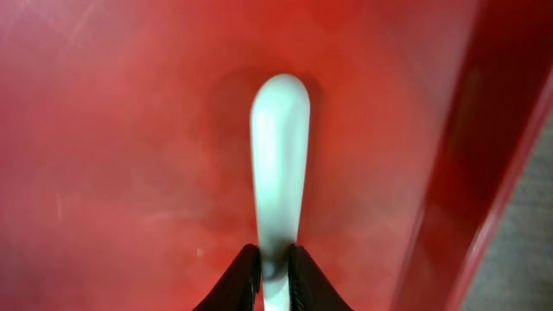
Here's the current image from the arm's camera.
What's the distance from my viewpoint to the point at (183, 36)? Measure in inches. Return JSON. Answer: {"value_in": 3.0}
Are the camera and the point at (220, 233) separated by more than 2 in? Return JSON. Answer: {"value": true}
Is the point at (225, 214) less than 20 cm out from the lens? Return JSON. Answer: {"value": true}
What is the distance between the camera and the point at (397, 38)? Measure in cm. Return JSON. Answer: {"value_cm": 7.7}
